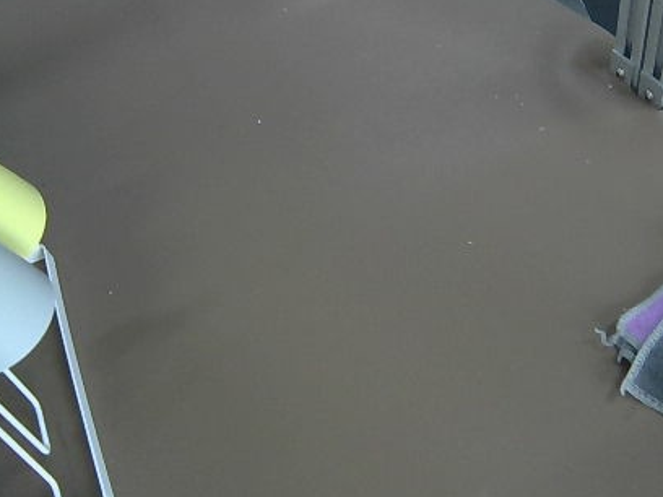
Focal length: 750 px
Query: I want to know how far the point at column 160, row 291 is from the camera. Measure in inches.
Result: approx. 22.0 in
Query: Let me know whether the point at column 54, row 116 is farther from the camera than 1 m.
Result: nope
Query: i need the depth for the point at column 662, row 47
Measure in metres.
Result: approx. 0.534 m
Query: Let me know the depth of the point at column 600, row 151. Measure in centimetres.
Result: approx. 55.6 cm
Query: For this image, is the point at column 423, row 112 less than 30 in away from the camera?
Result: yep
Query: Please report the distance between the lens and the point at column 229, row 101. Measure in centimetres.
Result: approx. 68.2 cm
